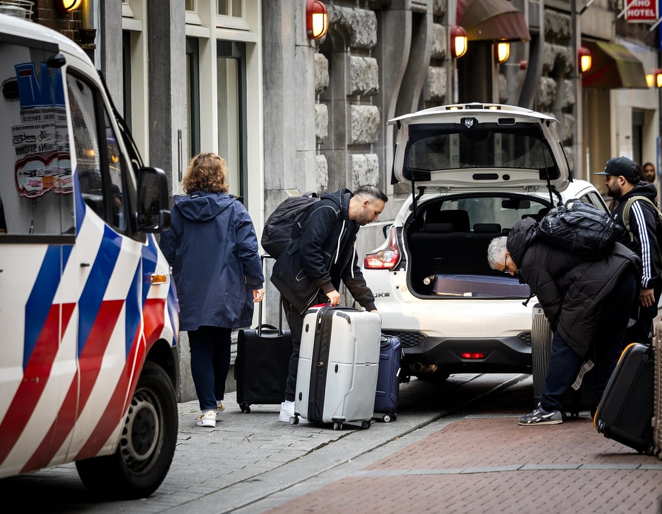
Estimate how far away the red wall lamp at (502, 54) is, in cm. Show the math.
Edges: (502, 41), (502, 63)
Physical size ~ 32.0 cm
Size in the image = 63 - 41 = 22 px
Focal length ~ 2350 px
Distance from the camera = focal length * physical size / size in the image = 2350 * 32.0 / 22 = 3418.2 cm
